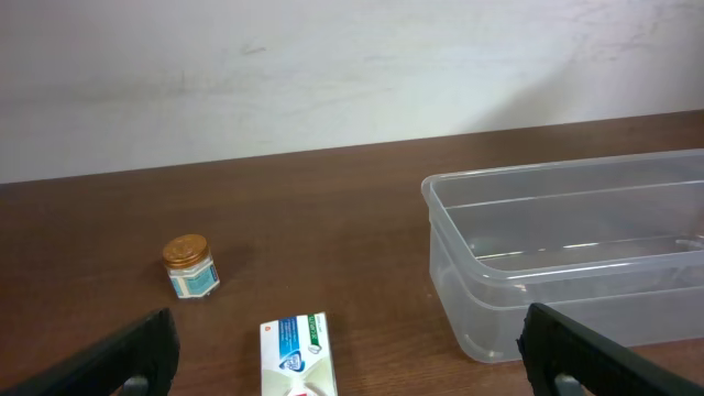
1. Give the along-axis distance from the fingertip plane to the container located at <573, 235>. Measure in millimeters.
226
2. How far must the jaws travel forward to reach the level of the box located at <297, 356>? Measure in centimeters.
10.4
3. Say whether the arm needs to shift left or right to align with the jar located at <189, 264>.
left
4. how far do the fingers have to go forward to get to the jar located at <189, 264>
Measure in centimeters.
18.8
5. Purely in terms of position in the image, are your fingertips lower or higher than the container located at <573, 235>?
Lower
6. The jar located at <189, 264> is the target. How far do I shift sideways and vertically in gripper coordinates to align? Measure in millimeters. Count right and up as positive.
[-146, -120]
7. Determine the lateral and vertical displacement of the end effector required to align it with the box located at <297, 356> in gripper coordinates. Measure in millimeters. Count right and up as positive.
[-39, -137]
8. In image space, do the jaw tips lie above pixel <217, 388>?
Yes
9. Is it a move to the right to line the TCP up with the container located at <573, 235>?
Yes
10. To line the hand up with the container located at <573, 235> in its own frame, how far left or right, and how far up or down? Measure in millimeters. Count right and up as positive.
[215, -113]
